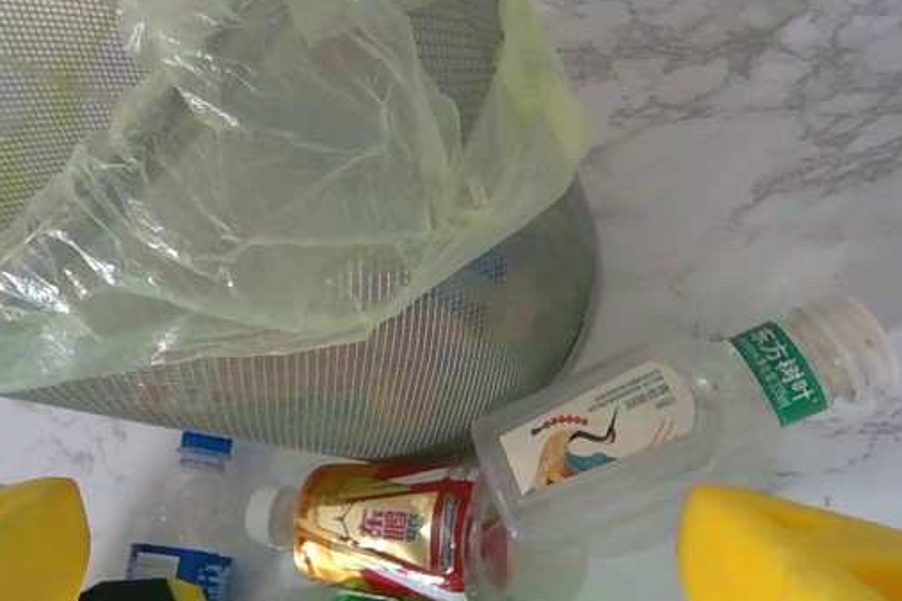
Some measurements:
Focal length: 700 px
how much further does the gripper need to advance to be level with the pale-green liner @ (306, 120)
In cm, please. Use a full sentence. The gripper's remaining advance to be level with the pale-green liner @ (306, 120) is 5.4 centimeters.
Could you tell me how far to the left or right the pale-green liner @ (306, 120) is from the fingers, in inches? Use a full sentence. The lateral shift required before the jaws line up with the pale-green liner @ (306, 120) is 0.6 inches left.
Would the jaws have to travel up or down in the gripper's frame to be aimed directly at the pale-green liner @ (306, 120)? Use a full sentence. For pointing at the pale-green liner @ (306, 120), the required vertical shift in the tool frame is up.
